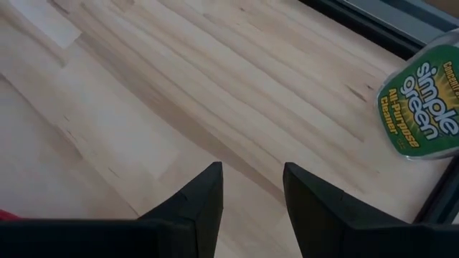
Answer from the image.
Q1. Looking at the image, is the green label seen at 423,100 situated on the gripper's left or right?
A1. Right for the green label seen at 423,100.

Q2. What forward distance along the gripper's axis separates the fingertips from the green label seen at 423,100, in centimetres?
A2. 12.5 cm ahead.

